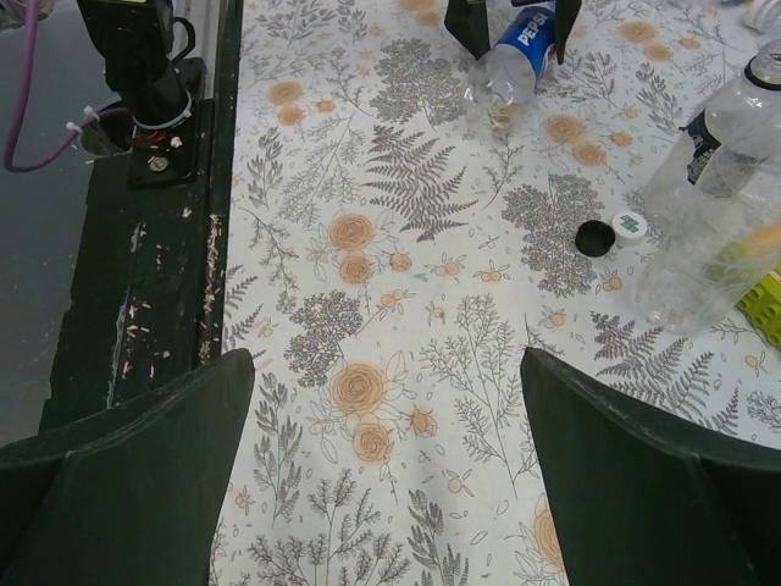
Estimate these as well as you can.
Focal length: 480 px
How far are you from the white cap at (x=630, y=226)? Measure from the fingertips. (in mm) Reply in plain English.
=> Estimated at 329 mm.
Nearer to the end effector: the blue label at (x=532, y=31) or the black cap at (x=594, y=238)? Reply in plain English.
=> The black cap — that one's closer.
